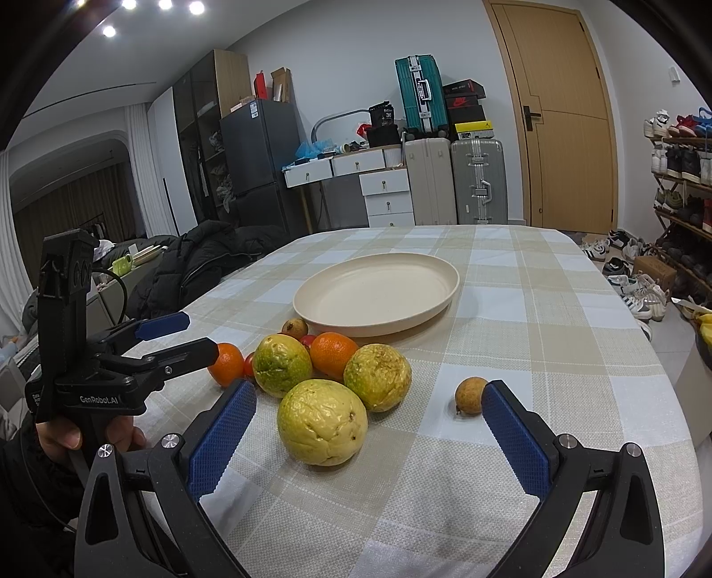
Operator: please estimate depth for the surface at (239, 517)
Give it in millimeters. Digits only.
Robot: 117
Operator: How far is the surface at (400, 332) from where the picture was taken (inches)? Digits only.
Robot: 10.7
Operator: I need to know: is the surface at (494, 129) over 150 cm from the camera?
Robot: Yes.
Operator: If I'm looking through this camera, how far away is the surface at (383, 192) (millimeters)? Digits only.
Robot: 2206
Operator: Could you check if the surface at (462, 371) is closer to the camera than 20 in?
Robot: Yes.
